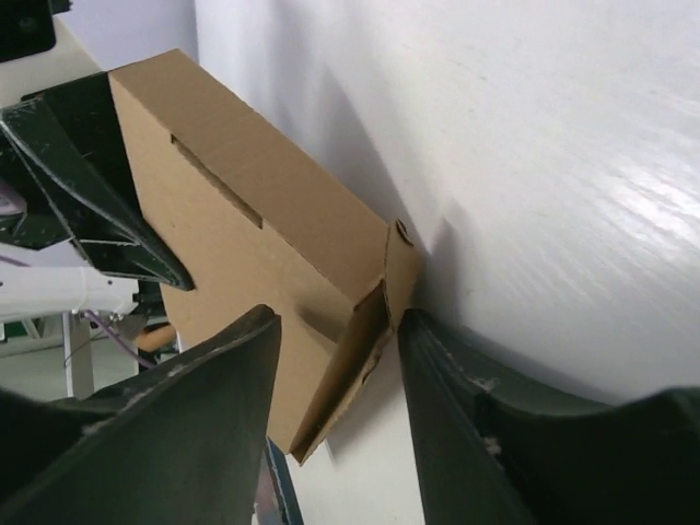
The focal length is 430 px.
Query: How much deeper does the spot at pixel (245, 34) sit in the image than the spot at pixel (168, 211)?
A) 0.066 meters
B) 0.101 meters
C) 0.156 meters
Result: C)
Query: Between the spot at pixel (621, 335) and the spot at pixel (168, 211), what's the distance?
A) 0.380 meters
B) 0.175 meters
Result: B)
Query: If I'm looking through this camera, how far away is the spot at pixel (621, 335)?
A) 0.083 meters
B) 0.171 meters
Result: A)
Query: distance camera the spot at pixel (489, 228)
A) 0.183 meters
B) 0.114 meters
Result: B)
